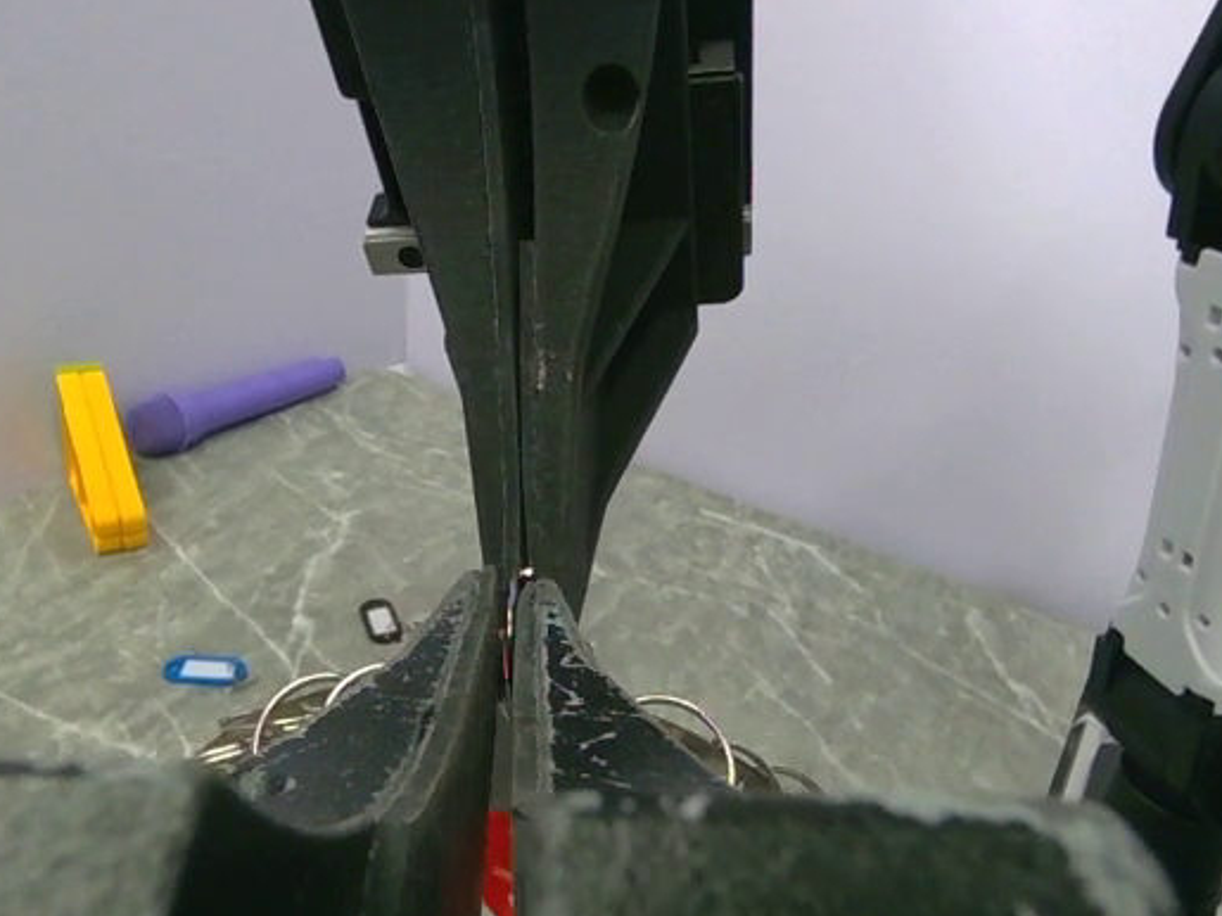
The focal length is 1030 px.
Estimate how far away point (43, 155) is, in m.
0.700
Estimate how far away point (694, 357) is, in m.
0.890
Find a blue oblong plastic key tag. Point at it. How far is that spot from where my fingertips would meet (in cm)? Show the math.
Where the fingertips would meet: pixel (510, 596), depth ~ 14.9 cm
Blue oblong plastic key tag: pixel (195, 670), depth ~ 60.2 cm
Forward = object depth - fingertip depth = 60.2 - 14.9 = 45.3 cm
Right of the fingertips ~ -20.4 cm
Down from the fingertips ~ 9.7 cm
Total distance = sqrt(forward**2 + right**2 + down**2) = sqrt(45.3**2 + (-20.4)**2 + 9.7**2) = 50.6 cm
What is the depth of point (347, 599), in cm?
69.0
